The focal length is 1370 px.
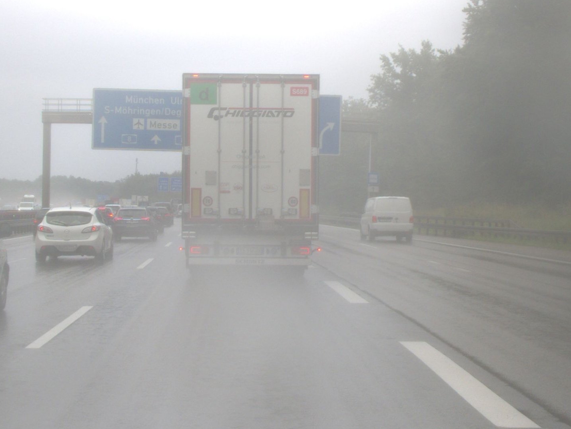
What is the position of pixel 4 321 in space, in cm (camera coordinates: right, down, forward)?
(-318, 120, 1545)

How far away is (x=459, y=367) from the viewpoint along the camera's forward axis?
1290cm

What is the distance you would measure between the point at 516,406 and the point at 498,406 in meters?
0.21

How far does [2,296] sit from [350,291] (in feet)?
24.6

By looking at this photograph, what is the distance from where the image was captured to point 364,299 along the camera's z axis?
72.6ft

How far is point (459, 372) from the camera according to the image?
12619mm

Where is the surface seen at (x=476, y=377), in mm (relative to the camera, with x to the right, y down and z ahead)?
(1701, 1436, 12213)

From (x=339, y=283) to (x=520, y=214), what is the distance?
179 ft

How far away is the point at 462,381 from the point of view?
11.9 metres

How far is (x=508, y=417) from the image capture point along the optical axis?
32.8 feet

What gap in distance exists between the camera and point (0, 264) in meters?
17.8

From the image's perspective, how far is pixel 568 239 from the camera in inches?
2361

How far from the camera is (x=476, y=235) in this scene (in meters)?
76.5

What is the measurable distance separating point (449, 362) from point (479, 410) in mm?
3106

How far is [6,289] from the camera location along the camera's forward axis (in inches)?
614

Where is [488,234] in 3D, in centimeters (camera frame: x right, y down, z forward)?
(1084, 108, 7342)

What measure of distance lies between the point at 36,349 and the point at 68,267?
68.4 ft
